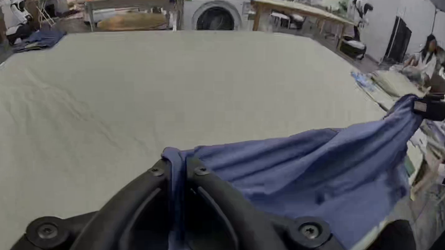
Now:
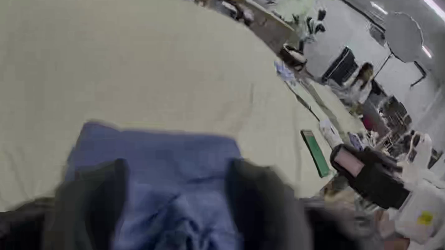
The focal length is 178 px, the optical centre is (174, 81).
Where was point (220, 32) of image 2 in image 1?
[299, 59]
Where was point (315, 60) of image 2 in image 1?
[372, 42]
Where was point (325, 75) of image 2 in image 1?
[386, 55]
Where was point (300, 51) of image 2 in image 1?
[357, 38]
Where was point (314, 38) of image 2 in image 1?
[365, 20]
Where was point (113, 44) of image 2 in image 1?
[238, 116]
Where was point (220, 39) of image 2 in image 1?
[304, 69]
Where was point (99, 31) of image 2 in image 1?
[219, 104]
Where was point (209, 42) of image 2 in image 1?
[299, 78]
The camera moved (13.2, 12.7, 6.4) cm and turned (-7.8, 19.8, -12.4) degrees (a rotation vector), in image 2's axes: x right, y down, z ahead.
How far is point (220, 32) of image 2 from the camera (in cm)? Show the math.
In image 1: (299, 59)
Lens distortion: too large to triangulate
Estimated depth: about 82.3 cm
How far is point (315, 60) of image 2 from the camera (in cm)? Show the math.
In image 1: (372, 42)
Lens distortion: too large to triangulate
Estimated depth: about 367.1 cm
